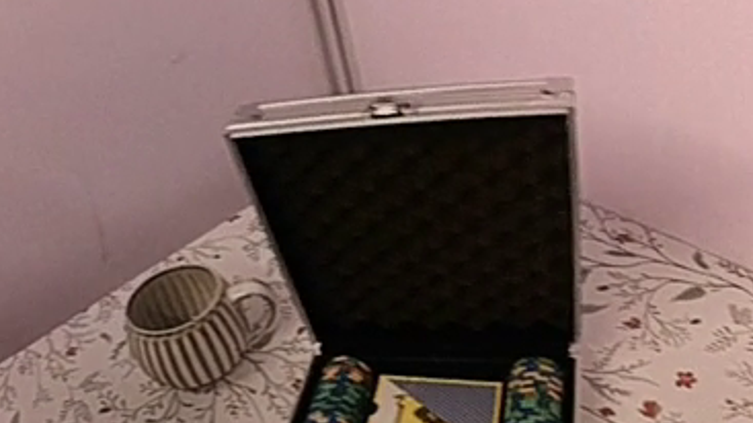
> To drag the striped mug away from the centre of the photo, which way should it be pulled, left or right?
Left.
> A person stands in front of the camera, facing it. Which of their hands, right or left, is nearer to the striped mug?
Right.
